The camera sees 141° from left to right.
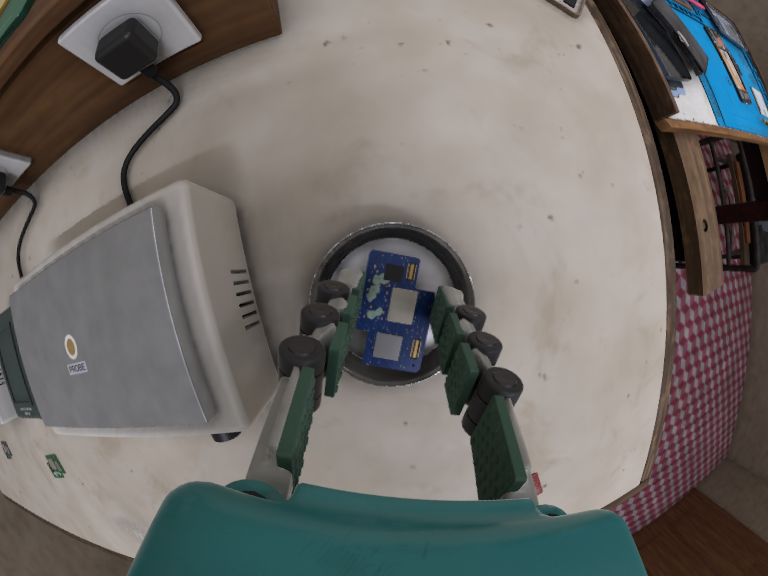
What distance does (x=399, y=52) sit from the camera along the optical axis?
0.195 m

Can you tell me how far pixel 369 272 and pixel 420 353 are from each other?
5.4 cm

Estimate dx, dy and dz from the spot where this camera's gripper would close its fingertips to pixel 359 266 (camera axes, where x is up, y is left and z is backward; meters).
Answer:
(0.026, 0.023, -0.051)

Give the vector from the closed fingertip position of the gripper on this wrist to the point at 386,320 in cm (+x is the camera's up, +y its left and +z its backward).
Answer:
(-0.5, 0.6, -2.2)

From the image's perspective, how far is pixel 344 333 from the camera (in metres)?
0.105

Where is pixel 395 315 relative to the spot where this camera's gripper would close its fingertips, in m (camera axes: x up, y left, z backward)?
(-0.002, 0.001, -0.020)

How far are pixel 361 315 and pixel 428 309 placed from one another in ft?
0.122

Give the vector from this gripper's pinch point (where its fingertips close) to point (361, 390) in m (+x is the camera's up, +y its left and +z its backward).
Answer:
(-0.061, 0.023, -0.065)

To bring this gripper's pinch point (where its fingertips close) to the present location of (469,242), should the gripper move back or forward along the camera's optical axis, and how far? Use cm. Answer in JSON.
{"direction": "forward", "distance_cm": 5.9}

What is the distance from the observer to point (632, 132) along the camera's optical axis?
20.4 cm

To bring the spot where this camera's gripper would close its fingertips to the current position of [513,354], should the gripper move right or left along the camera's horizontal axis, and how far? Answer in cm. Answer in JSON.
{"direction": "right", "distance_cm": 9.0}

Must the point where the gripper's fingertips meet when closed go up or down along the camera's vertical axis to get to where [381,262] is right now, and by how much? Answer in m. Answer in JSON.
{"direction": "up", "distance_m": 0.026}

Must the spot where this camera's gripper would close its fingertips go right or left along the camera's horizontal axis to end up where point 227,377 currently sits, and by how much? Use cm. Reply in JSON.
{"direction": "left", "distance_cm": 8.7}

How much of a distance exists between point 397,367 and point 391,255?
0.063 m

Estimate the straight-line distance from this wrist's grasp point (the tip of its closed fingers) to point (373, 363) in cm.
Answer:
4.0

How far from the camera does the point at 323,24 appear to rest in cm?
19.1

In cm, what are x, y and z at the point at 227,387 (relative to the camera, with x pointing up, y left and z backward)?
(-5.1, 8.0, -13.9)

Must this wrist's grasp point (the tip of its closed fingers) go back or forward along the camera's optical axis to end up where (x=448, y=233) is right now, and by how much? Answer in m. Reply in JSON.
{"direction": "forward", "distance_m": 0.059}

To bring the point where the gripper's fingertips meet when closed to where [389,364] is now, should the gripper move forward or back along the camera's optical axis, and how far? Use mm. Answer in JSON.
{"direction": "forward", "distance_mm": 24}

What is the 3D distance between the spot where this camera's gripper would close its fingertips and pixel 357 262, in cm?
6.3
